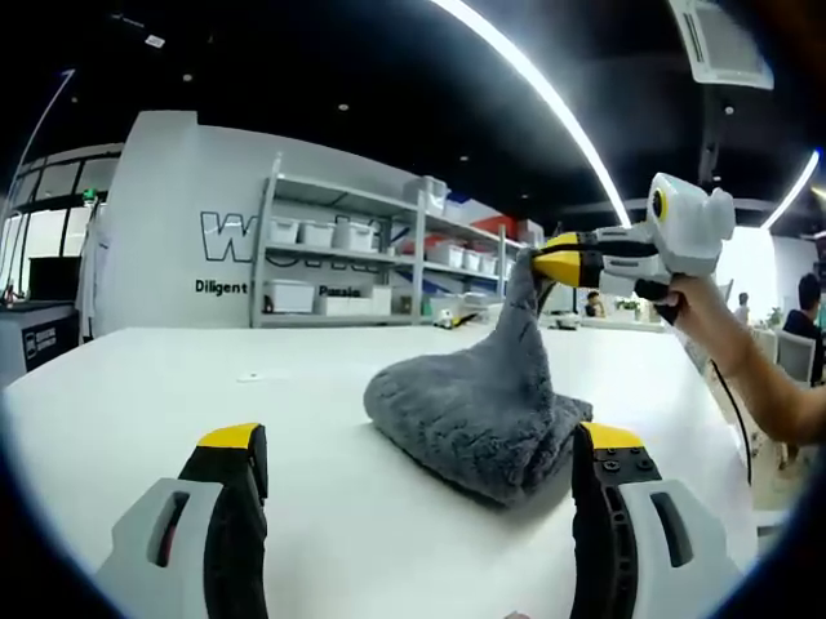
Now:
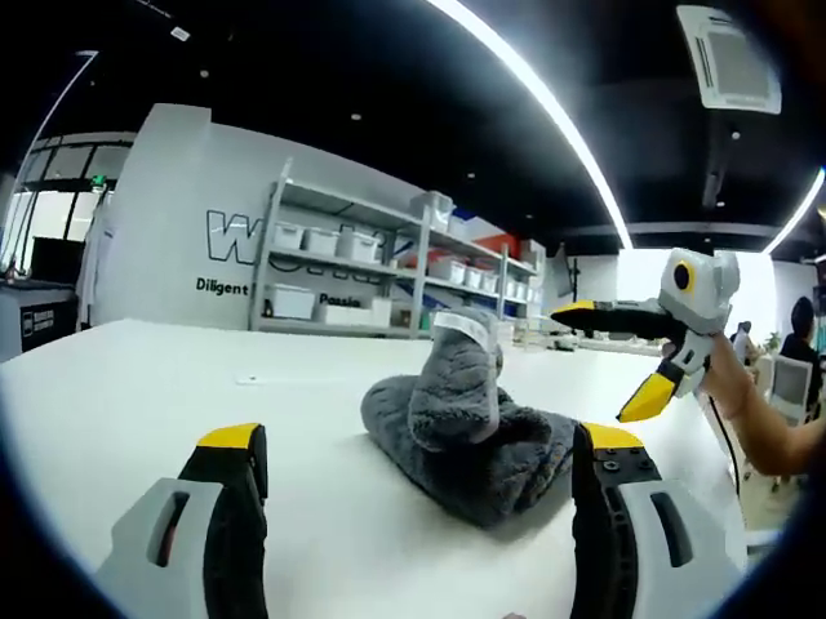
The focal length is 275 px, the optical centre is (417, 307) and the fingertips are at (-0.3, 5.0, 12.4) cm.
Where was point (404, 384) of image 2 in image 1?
[403, 369]
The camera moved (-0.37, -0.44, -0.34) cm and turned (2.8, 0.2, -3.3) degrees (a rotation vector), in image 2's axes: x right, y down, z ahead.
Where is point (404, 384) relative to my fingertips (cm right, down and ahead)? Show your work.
Same point in image 1: (403, 369)
Lens distortion: small
With the camera's turn undone = (403, 369) rotated by (-2.8, -0.2, 3.3) degrees = (398, 382)
Disparity in x = 398 - 404 = -6 px, too small to triangulate
Estimated depth ≈ 25.3 cm
Right of the camera ≈ -1.2 cm
Down from the camera ≈ 7.3 cm
From the fingertips = (right, down, depth) - fingertips = (-1.2, 7.3, 25.3) - (-0.3, 5.0, 12.4) = (-0.9, 2.3, 12.9) cm
Between the fingers? no
